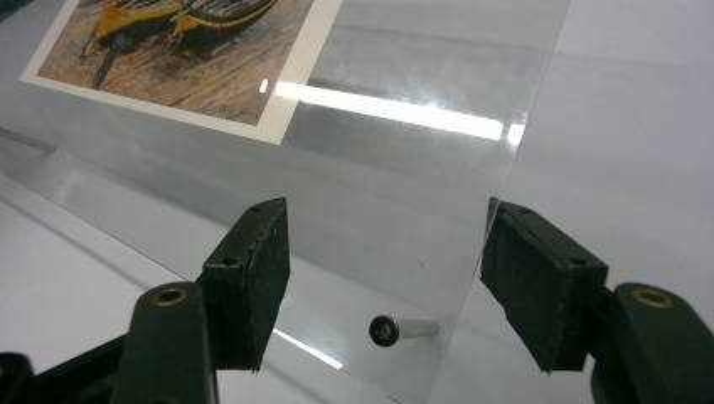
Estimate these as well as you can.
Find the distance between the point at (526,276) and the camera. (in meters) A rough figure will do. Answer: It's roughly 0.08 meters from the lens.
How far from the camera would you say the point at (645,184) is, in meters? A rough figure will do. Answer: Depth: 0.17 meters.
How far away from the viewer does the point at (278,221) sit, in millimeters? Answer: Its depth is about 94 millimeters.
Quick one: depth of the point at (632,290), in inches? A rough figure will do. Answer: It's about 3 inches away.
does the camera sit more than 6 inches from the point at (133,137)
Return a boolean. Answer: True
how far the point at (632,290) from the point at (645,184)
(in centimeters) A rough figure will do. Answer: Somewhere around 13 centimeters.
